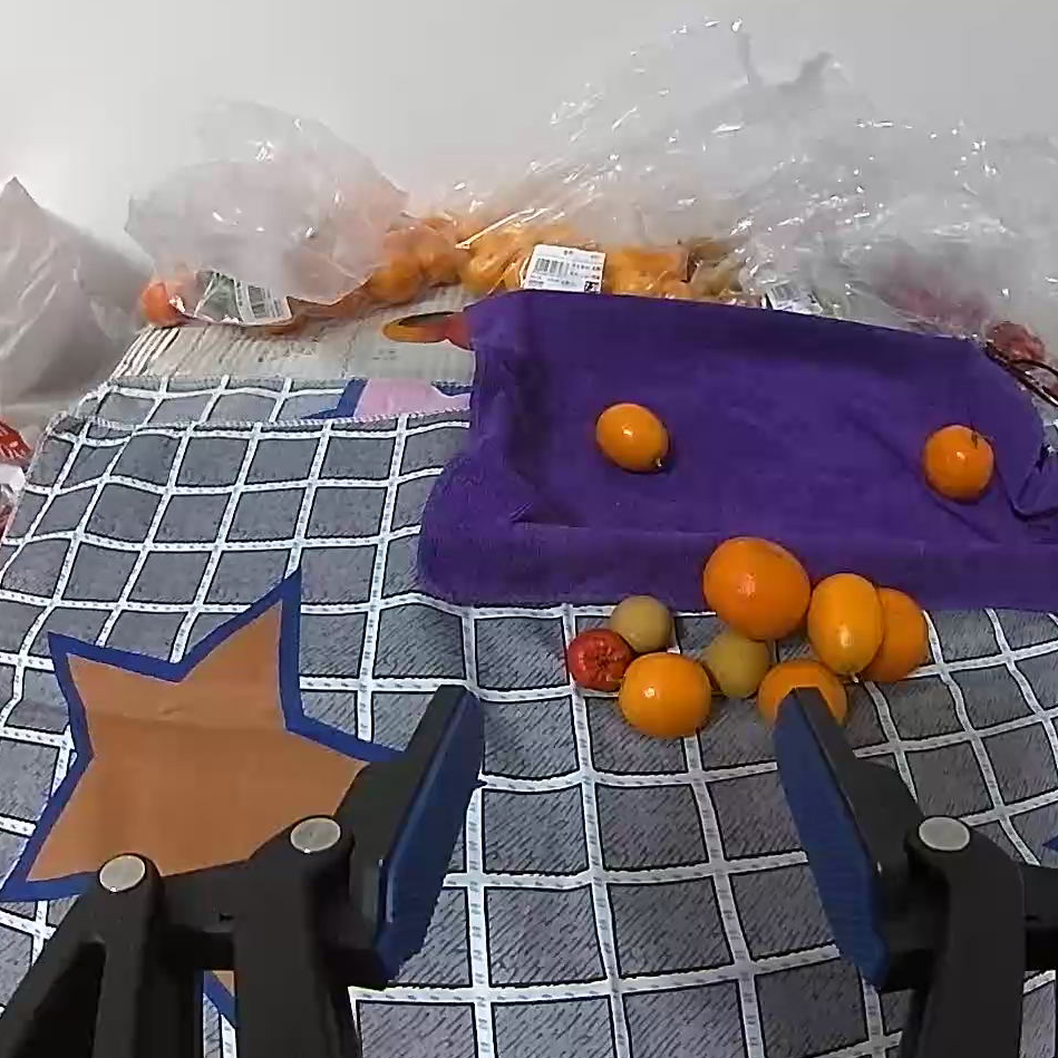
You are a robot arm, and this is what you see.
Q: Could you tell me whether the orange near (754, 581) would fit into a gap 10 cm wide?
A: yes
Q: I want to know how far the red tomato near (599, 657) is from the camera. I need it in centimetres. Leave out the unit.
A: 25.5
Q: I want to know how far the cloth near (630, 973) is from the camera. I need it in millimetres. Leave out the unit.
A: 183
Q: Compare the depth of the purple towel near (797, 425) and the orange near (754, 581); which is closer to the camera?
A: orange
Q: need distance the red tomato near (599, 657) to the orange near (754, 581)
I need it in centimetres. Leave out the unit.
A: 6.4
